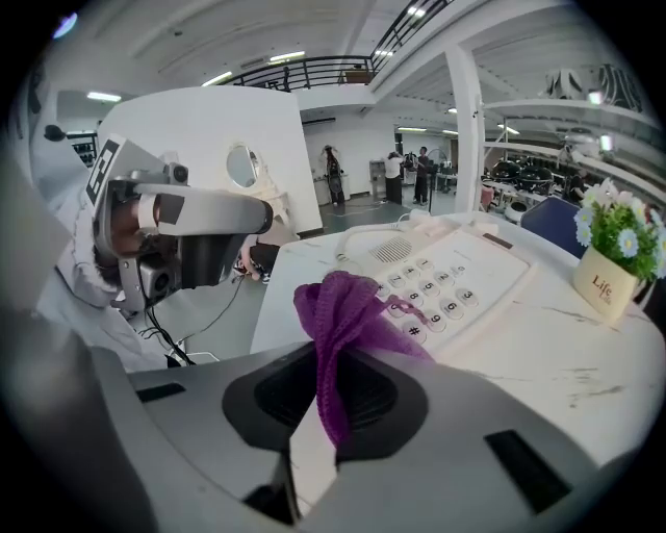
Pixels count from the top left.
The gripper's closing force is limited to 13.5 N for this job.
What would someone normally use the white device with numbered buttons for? Making phone calls
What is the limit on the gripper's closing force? 13.5 N
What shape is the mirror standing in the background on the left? Oval
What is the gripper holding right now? A purple mesh cloth or pouch
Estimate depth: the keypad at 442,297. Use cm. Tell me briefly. The camera is separated from the keypad at 442,297 by 12.0 centimeters.
